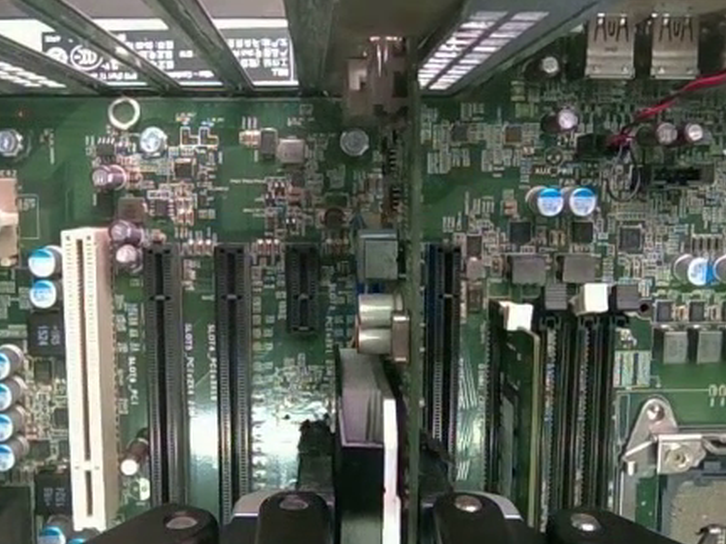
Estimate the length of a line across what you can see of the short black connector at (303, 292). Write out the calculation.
True size: about 2.6 cm
Edges: (303, 243), (303, 330)
Size in the image = 330 - 243 = 87 px
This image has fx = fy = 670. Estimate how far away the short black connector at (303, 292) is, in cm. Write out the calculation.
Distance = focal length * true size / size in the image = 670 * 2.6 / 87 = 20.0 cm
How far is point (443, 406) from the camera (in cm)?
19.5
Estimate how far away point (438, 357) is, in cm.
19.4
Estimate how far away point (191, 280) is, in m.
0.196
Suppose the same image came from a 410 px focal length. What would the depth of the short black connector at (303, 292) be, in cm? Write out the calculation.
Distance = focal length * true size / size in the image = 410 * 2.6 / 87 = 12.3 cm
